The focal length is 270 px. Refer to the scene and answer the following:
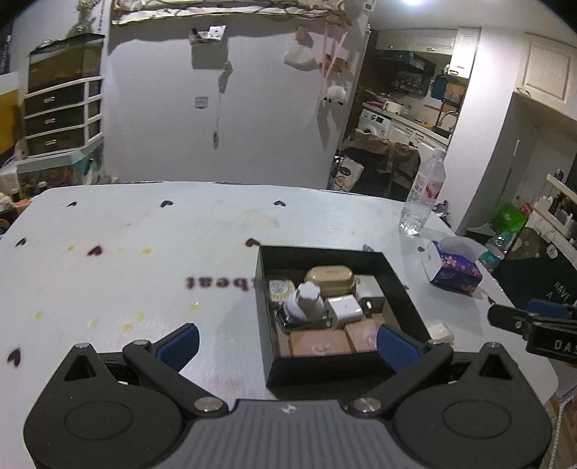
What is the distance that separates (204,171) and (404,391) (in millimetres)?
1257

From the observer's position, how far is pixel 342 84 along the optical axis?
3.236 feet

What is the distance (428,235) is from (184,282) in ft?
1.94

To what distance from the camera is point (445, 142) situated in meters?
1.68

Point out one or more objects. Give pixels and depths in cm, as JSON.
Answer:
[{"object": "table", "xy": [126, 260], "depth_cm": 38.0}, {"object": "black box", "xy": [324, 371], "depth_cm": 26.8}, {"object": "small cream block", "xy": [441, 332], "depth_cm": 36.5}]

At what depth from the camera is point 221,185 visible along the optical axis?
24.72 inches

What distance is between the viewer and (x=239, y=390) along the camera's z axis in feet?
0.88

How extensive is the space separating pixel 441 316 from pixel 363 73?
10.957 ft

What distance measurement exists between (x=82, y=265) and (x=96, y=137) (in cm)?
87.1

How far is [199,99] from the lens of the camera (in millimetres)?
940

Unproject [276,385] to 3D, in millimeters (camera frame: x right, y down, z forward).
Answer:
(-12, 134, 277)

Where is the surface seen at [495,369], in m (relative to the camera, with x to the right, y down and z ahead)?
(0.075, 0.038, 0.070)

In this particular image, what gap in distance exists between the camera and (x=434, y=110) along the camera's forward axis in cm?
221.7

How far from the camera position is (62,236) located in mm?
383

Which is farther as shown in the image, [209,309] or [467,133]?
[467,133]

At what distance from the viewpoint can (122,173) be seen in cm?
105.2

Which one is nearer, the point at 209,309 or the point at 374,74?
the point at 209,309

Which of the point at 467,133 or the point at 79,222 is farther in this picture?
the point at 467,133
